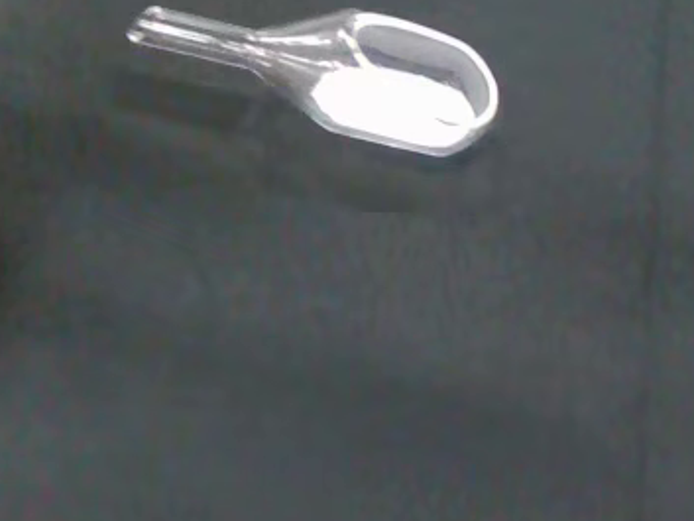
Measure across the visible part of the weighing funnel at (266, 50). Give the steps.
Actual size ≈ 11.2 cm
Endpoints: (136, 18), (498, 109)
Size in pixels = √((498 - 136)² + (109 - 18)²) = 373 px
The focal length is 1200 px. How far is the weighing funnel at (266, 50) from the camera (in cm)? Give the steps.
Depth = focal length × actual size / size in pixels = 1200 × 11.2 / 373 = 36.0 cm
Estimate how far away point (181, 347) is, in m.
0.31
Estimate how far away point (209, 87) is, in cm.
35.2
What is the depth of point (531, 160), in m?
0.36
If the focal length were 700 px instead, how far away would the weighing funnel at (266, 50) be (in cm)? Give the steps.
Depth = focal length × actual size / size in pixels = 700 × 11.2 / 373 = 21.0 cm
